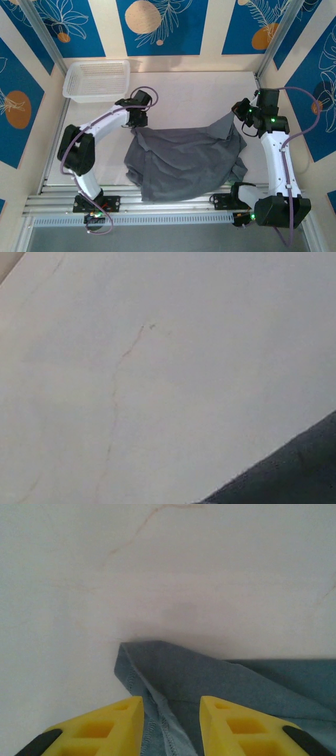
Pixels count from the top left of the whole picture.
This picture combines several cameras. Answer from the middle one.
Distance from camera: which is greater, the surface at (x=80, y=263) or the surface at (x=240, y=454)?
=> surface at (x=80, y=263)
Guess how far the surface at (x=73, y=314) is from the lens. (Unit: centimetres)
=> 52.4
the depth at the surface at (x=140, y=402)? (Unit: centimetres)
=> 44.2
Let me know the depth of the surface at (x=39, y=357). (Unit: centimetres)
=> 55.9
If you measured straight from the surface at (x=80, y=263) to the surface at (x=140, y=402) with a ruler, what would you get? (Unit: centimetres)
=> 18.8
